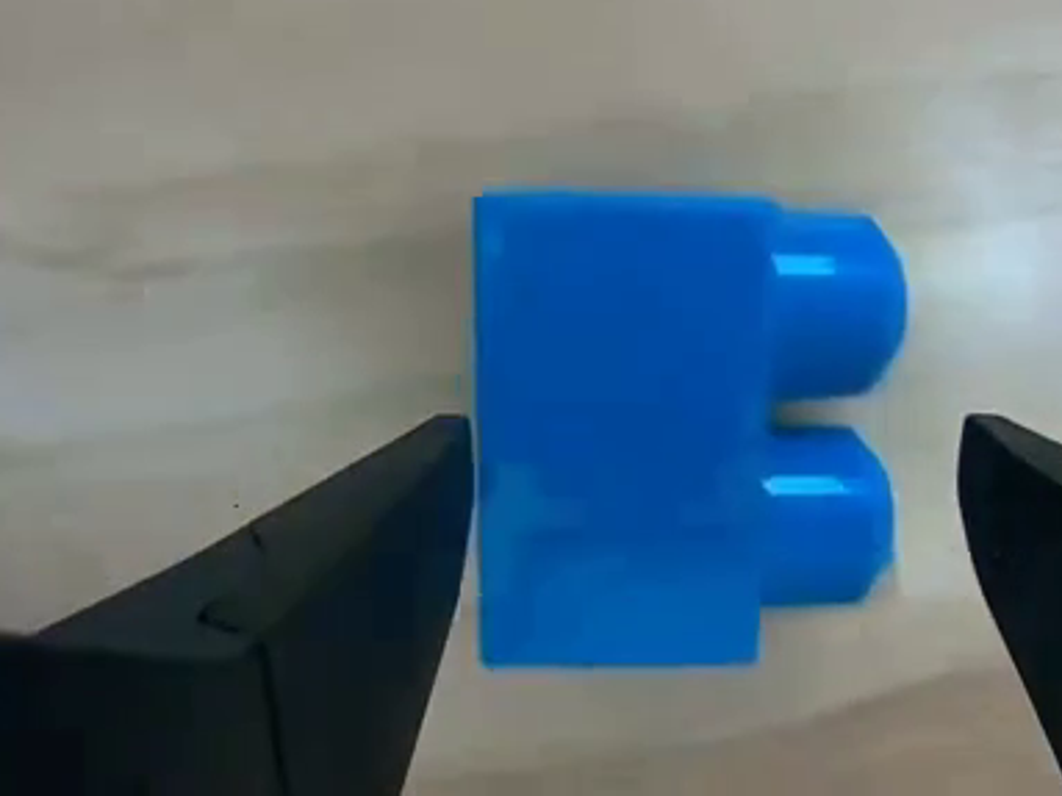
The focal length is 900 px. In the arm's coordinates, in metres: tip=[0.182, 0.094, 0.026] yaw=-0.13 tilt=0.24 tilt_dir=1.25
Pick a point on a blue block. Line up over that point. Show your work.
Blue block: at (677, 309)
Where the gripper would land: (720, 447)
Offset right in the image ≈ -0.006 m
Offset up in the image ≈ 0.018 m
Image right, in the arm's axes = (cos(yaw), sin(yaw)) = (cos(-0.13), sin(-0.13)) = (0.992, -0.130)
Image up, in the arm's axes = (-sin(yaw), cos(yaw)) = (0.130, 0.992)
Move = offset right · image right + offset up · image up = -0.006 · (0.992, -0.130) + 0.018 · (0.130, 0.992) = (-0.004, 0.019) m
New position = tip + move = (0.182, 0.094) + (-0.004, 0.019) = (0.178, 0.113) m
Length of the move = √((-0.004)² + 0.019²) = 0.019 m
Lined up before the move (within 0.02 m)? 0.019 < 0.02, so yes
